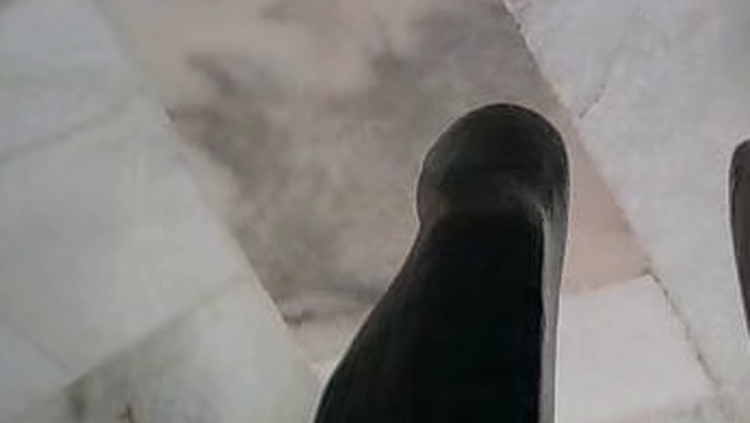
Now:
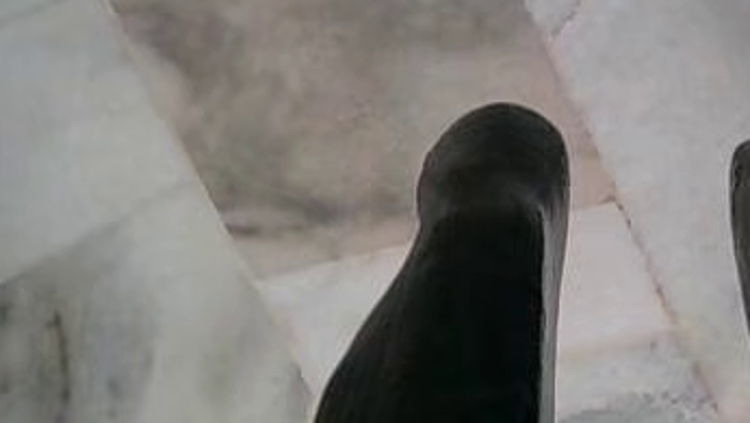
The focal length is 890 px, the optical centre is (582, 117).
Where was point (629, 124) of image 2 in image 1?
[660, 199]
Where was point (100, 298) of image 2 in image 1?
[168, 388]
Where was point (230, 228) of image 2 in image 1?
[286, 317]
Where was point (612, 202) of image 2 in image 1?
[648, 275]
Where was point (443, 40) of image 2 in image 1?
hidden
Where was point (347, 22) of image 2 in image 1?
[385, 116]
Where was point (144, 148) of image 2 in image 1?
[201, 245]
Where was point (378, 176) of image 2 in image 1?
hidden
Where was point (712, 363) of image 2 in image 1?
out of view
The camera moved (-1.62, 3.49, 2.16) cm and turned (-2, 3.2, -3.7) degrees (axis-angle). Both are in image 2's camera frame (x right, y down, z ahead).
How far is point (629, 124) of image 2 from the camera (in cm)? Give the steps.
Match in image 1: (660, 199)
Lens distortion: small
With the camera's turn undone = (660, 199) rotated by (2, -3.2, 3.7) degrees = (606, 171)
Shift in y = 171 - 124 = 47 px
Pixels from centre = 171 - 117 = 54 px
Depth = (focal length × move down - pixels from centre × move ahead) / shift = (890 × 3.49 - 54 × 2.16) / 47 = (3106.1 - 116.64) / 47 = 2989.46 / 47 = 63.6 cm
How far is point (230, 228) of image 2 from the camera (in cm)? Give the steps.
Match in image 1: (286, 317)
Lens distortion: small
With the camera's turn undone = (286, 317) rotated by (2, -3.2, 3.7) degrees = (220, 267)
Shift in y = 267 - 228 = 39 px
Pixels from centre = 267 - 117 = 150 px
Depth = (focal length × move down - pixels from centre × move ahead) / shift = (890 × 3.49 - 150 × 2.16) / 39 = (3106.1 - 324) / 39 = 2782.1 / 39 = 71.3 cm
